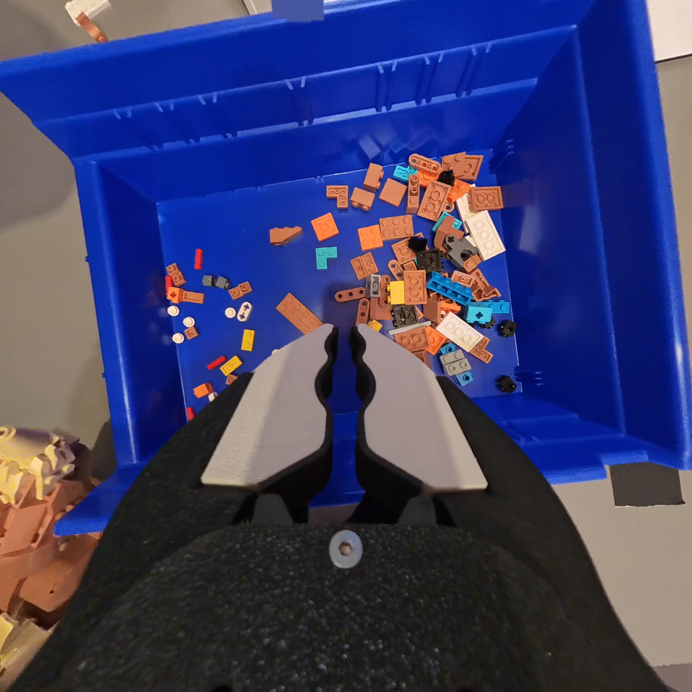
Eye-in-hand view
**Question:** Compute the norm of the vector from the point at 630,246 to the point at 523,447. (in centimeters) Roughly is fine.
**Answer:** About 10 centimeters

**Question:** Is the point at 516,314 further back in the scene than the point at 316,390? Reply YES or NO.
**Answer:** YES

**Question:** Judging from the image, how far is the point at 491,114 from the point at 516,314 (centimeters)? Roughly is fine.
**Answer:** About 13 centimeters

